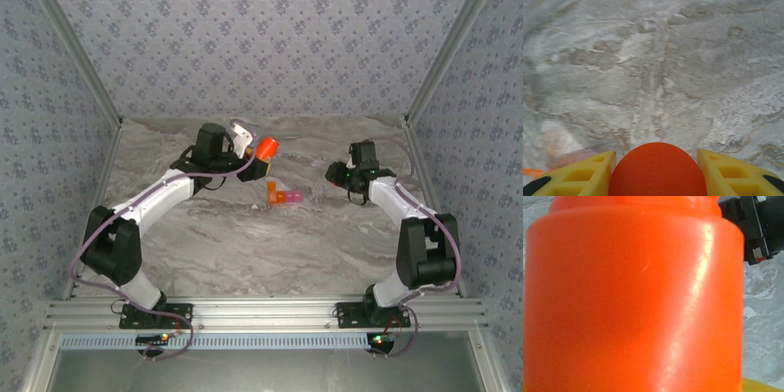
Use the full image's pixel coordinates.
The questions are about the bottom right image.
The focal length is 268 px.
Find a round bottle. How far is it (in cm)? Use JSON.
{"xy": [631, 312], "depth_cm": 4.7}
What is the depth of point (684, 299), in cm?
4.9
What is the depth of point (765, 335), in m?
0.417
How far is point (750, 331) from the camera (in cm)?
41.2
